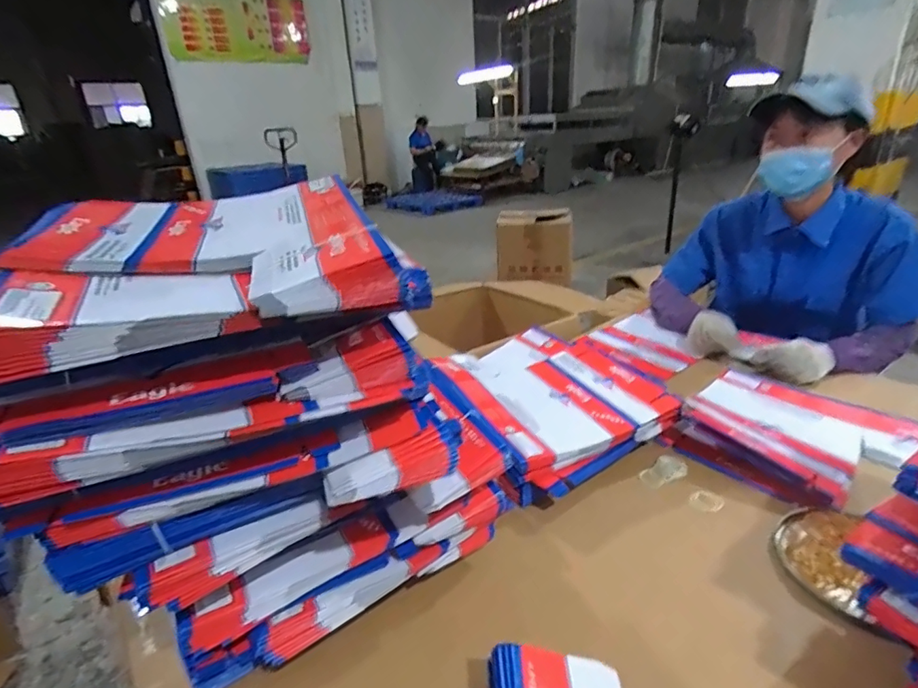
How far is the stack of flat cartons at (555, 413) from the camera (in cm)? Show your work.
Edges: (447, 356), (564, 495)
Physical size: about 30.9 cm
Size in the image = sqrt((564 - 447)^2 + (495 - 356)^2) = 182 px
Focal length: about 500 px
Distance from the camera = focal length * physical size / size in the image = 500 * 30.9 / 182 = 84.9 cm
